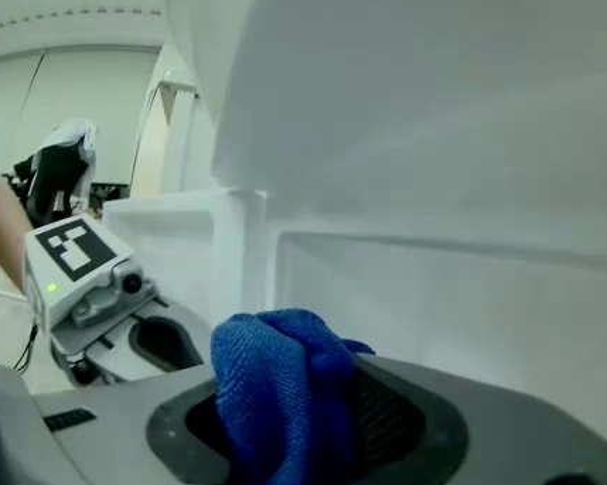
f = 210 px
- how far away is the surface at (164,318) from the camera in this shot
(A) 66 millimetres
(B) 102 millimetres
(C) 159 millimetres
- C
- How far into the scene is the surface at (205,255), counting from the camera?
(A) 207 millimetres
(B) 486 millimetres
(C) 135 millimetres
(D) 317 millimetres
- A
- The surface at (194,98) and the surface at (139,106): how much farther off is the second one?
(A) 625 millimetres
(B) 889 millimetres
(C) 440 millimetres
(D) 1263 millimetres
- D
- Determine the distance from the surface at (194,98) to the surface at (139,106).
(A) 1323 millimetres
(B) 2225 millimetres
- B
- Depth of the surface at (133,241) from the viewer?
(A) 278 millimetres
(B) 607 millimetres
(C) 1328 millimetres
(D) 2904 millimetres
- A
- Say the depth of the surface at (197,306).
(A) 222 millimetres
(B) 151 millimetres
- A
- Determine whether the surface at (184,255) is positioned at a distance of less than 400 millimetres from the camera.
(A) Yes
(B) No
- A
